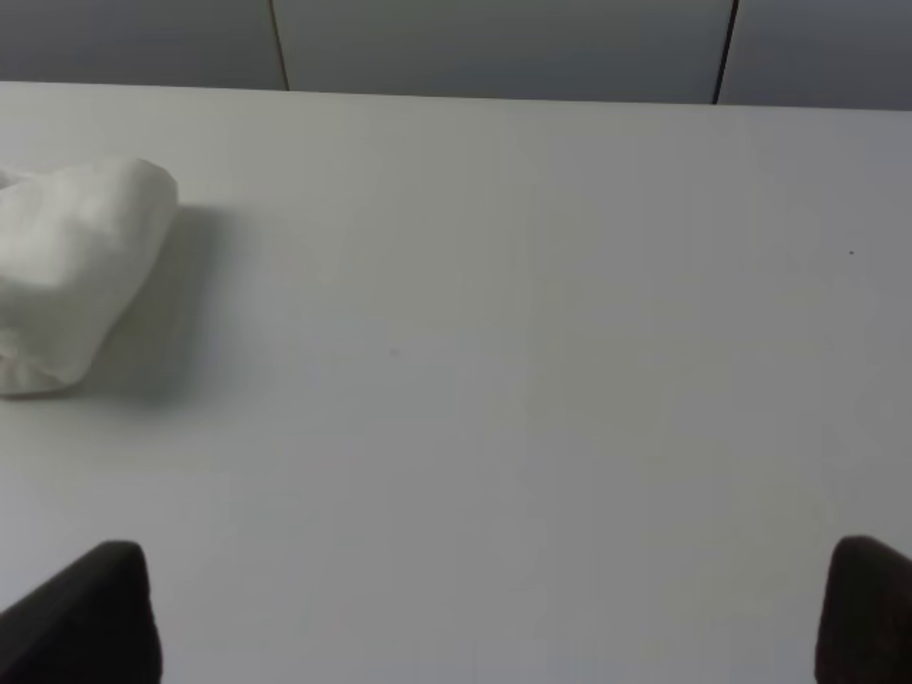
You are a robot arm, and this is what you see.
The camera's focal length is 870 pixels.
The image puts the towel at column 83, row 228 at a depth of 0.450m.
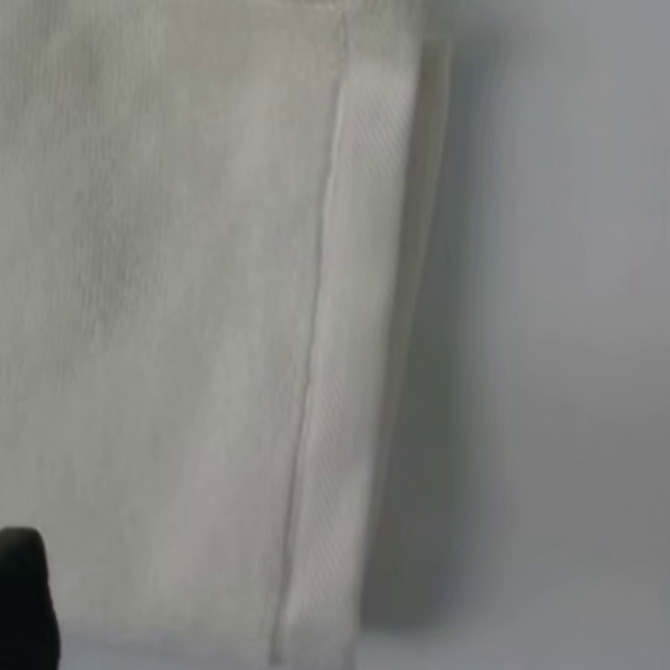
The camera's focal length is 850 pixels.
The image puts the towel at column 152, row 189 at a depth of 0.208m.
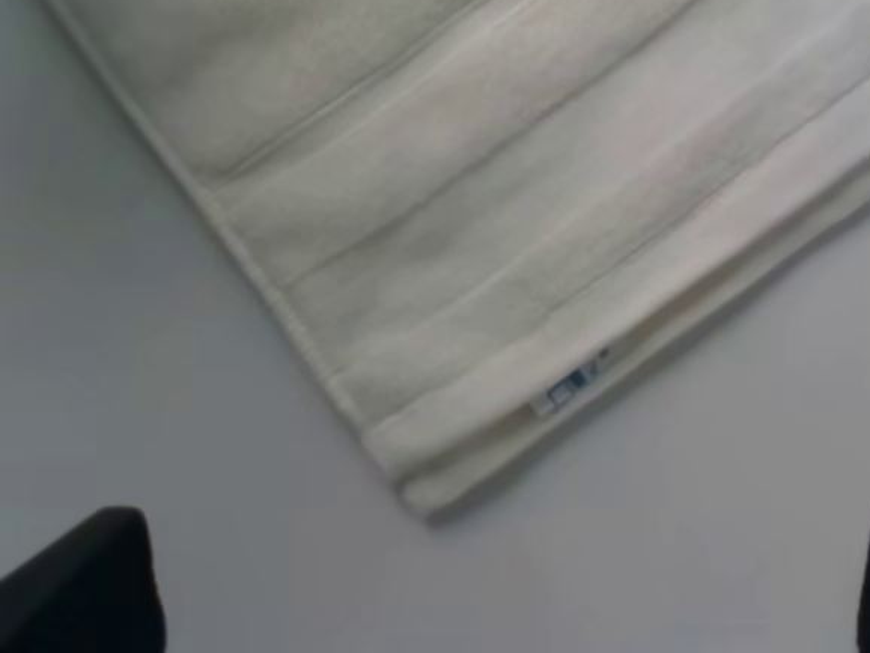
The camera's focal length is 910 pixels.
The image puts the towel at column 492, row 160 at a depth of 0.263m.
